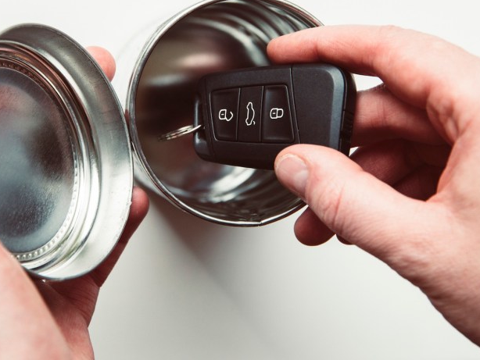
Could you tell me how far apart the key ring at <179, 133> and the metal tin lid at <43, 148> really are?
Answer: 6.6 centimeters
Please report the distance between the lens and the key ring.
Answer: 34.0 centimeters
